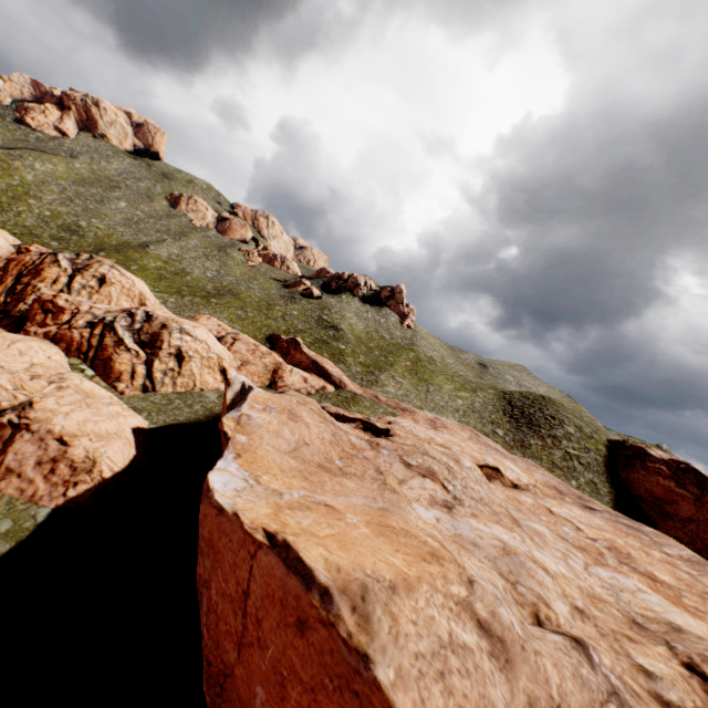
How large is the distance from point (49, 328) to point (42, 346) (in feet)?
13.1

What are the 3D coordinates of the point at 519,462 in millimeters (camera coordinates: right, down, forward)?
(17593, 11591, 37656)

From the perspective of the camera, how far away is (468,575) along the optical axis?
40.9ft

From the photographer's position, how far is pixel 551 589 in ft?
52.0

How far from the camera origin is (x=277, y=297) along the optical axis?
73875mm

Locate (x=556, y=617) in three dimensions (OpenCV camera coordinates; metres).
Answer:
(8.12, 10.55, 14.16)

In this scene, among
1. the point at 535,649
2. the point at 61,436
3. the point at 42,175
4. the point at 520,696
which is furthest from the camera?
the point at 42,175

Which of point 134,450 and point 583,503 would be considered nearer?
point 134,450

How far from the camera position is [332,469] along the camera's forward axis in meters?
20.9

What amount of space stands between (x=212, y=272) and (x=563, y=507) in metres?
71.7

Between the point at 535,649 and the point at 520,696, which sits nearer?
the point at 520,696

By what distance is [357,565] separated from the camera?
1038 cm

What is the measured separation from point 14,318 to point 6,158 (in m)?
60.2

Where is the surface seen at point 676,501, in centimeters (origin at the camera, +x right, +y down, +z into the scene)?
(3516, 1610, 3859)

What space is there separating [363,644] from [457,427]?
119 ft

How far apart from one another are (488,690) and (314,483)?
10.4 metres

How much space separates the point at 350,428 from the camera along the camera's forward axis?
25344mm

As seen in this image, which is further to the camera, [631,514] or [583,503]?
[631,514]

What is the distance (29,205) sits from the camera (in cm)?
6569

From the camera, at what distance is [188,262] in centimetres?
7275

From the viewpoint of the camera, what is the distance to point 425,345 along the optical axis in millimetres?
75438

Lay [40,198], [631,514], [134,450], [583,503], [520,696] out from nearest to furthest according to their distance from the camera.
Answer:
[520,696], [134,450], [583,503], [631,514], [40,198]

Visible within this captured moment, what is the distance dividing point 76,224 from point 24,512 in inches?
2713
